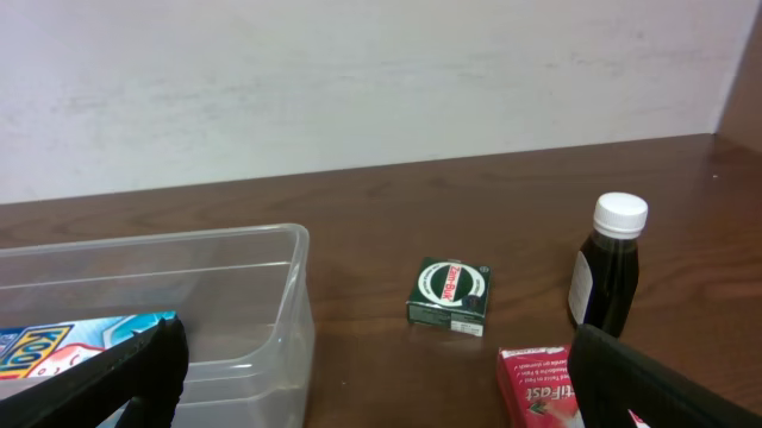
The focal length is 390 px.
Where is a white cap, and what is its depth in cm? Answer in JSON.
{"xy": [620, 215], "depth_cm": 24.7}
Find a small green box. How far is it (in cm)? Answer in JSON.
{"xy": [450, 290], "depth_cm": 32.1}
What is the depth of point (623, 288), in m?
0.262
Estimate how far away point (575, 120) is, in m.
0.589
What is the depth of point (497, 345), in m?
0.297
